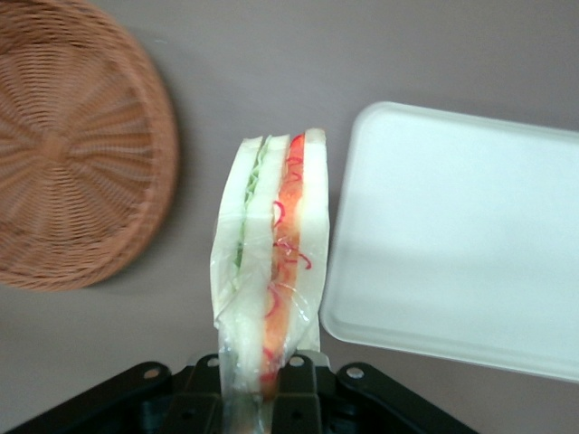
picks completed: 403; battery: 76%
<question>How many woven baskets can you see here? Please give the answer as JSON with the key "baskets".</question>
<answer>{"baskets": 1}</answer>
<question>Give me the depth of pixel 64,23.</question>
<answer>Pixel 64,23 has a depth from the camera of 0.336 m.</answer>
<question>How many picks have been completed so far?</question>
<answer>So far, 403 picks have been completed.</answer>
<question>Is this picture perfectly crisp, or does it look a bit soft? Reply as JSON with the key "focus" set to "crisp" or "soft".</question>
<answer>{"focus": "soft"}</answer>
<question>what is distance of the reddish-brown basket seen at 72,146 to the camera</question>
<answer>The depth of the reddish-brown basket seen at 72,146 is 0.377 m.</answer>
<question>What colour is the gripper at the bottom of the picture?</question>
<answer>The gripper is black.</answer>
